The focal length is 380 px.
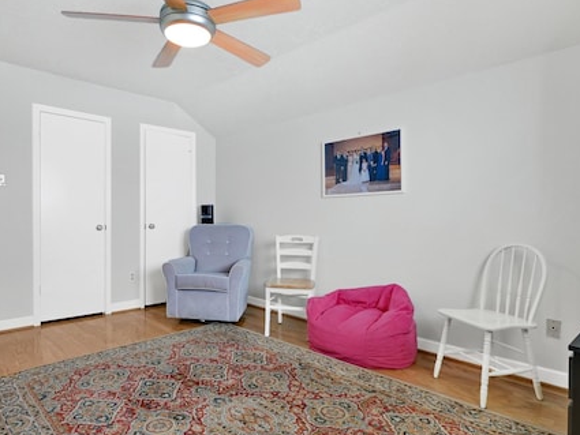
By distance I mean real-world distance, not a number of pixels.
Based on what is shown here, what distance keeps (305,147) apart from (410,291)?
173cm

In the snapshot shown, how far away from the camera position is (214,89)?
13.3 feet

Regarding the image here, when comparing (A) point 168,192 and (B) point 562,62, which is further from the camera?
(A) point 168,192

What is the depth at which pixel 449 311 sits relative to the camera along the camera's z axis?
250cm

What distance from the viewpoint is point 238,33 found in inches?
115

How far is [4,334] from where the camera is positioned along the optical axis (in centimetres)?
304

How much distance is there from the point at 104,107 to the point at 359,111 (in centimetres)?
257

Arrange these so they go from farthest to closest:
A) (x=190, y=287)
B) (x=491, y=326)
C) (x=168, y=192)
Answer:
(x=168, y=192) → (x=190, y=287) → (x=491, y=326)

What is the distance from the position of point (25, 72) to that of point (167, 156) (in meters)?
1.58

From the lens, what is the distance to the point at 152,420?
180 centimetres

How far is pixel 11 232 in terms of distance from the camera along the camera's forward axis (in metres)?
3.21

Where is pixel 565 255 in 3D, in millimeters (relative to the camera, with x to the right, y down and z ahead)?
(1649, 241, 2516)

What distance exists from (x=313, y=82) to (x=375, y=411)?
2.68m

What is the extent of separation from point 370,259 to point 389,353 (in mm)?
971

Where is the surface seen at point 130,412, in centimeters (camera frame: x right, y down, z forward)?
(-83, 102, 186)

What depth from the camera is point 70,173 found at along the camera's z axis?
3.60m

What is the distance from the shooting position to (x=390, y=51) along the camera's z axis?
2968mm

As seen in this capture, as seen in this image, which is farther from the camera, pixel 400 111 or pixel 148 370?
pixel 400 111

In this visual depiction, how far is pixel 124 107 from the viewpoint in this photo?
4.06 m

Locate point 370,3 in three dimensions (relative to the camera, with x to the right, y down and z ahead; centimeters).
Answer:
(49, -136, 260)

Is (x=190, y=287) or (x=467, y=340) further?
(x=190, y=287)

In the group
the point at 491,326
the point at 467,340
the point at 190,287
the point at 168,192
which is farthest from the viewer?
the point at 168,192

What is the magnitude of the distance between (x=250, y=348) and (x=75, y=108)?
289 cm
